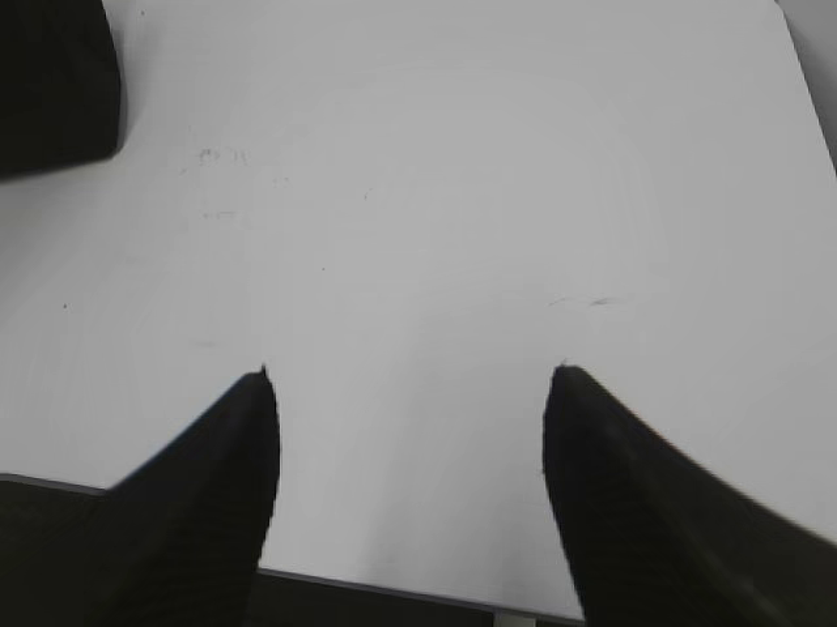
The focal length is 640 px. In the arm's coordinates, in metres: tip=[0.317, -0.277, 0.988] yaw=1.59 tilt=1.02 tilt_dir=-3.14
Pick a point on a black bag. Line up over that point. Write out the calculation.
Black bag: pixel (62, 84)
Spot straight below the gripper: (397, 602)
Offset right in the image ≈ -0.208 m
Offset up in the image ≈ 0.285 m
Image right, in the arm's axes = (cos(yaw), sin(yaw)) = (cos(1.59), sin(1.59)) = (-0.019, 1.000)
Image up, in the arm's axes = (-sin(yaw), cos(yaw)) = (-1.000, -0.019)
Move = offset right × image right + offset up × image up = -0.208 × (-0.019, 1.000) + 0.285 × (-1.000, -0.019) = (-0.281, -0.213) m
New position = tip + move = (0.317, -0.277) + (-0.281, -0.213) = (0.036, -0.490) m
Length of the move = √((-0.281)² + (-0.213)²) = 0.353 m
Lined up before the move (within 0.02 m)? 0.353 ≥ 0.02, so no
